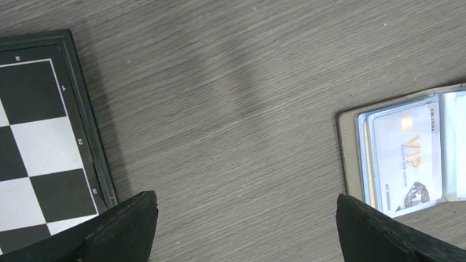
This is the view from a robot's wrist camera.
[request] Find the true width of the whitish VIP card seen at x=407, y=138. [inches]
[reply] approximately 2.1 in
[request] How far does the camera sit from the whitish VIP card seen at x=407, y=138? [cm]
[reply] approximately 26.6 cm
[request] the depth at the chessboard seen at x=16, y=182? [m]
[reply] approximately 0.224 m
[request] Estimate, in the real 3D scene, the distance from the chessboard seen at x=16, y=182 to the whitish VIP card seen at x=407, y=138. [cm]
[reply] approximately 28.4 cm
